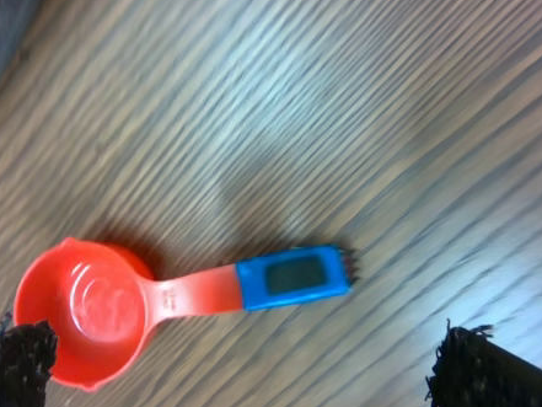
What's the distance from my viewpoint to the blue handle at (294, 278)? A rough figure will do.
approximately 7 in
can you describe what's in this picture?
a red plastic scoop with a blue piece at the end of its handle lies on a striped wood-look surface, with dark gripper tips at the bottom edges.
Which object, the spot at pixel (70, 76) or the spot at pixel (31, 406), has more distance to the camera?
the spot at pixel (70, 76)
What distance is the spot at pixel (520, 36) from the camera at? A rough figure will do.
approximately 6 in
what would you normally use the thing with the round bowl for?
scooping or measuring ingredients
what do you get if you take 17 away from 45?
45 minus 17 is 28.
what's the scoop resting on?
the scoop is on a brown and grey wood-grain surface.
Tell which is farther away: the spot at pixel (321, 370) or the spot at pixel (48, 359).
the spot at pixel (321, 370)
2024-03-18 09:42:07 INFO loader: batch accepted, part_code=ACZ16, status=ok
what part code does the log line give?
ACZ16
